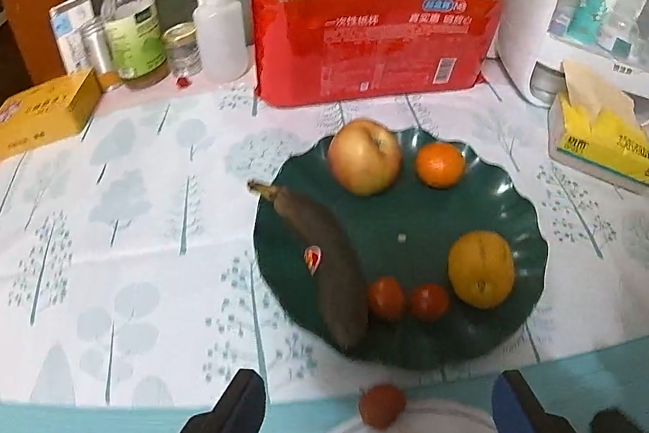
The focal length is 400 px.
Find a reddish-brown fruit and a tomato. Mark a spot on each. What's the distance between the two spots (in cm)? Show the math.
Reddish-brown fruit: pixel (381, 404), depth ~ 24.2 cm
Tomato: pixel (384, 293), depth ~ 28.0 cm
Difference in the image plane ~ 6.8 cm
Depth difference = 28.0 - 24.2 = 3.8 cm
Distance = sqrt(difference in the image plane**2 + depth difference**2) = sqrt(6.8**2 + 3.8**2) = 7.8 cm
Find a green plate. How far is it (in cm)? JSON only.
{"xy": [402, 232], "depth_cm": 33.5}
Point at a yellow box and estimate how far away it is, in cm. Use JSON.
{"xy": [50, 112], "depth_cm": 34.8}
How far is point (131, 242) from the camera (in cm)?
31.4
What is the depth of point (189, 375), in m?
0.262
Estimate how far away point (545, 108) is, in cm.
47.9
